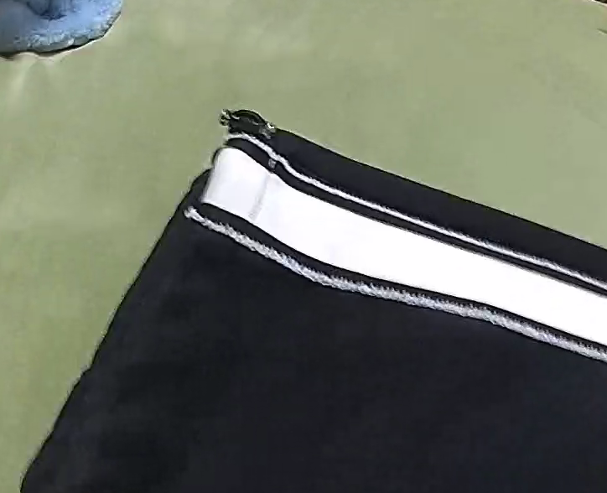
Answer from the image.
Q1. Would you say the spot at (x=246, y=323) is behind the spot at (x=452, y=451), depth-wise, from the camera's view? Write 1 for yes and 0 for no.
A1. 1

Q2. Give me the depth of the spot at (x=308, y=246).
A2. Somewhere near 209 mm.

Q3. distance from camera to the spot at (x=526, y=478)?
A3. 153 mm.

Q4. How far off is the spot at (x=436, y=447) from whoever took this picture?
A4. About 158 mm from the camera.

